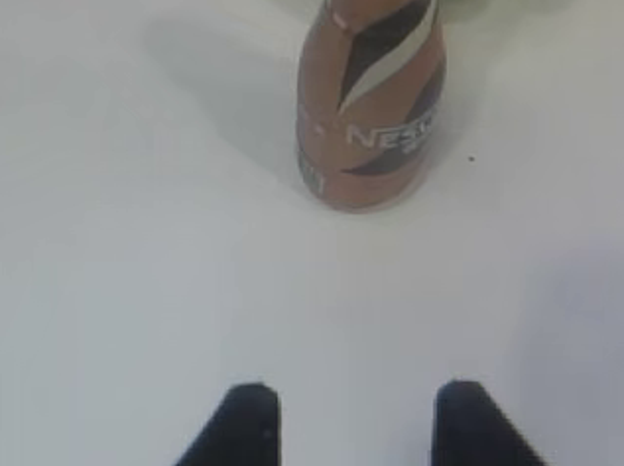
How far does the camera sit from point <532, 144>? Tell me briefly.
Answer: Looks like 447 millimetres.
Kindly provide the distance between point <532, 144> and point <6, 380>. Tell me briefly.
Answer: Roughly 250 millimetres.
How far apart are point <327, 339> and point <597, 270> in real space, point to point? Tell me briefly.
Answer: About 121 millimetres, straight-line.
From this vantage point, how far off is point <327, 339>? Tell me briefly.
Answer: 395 millimetres.
Kindly provide the distance between point <20, 280> and point <489, 30>. Answer in a sentence.
Answer: My estimate is 253 millimetres.
Which is closer: point <20, 280>, point <489, 30>? Answer in a sentence.
Answer: I'd say point <20, 280>.
Work out how far point <597, 270> is from the camera's viewpoint. Tell me briefly.
Answer: 415 millimetres, roughly.
Compute the depth of point <565, 116> in camera coordinates. Tell me briefly.
Answer: Somewhere near 455 millimetres.
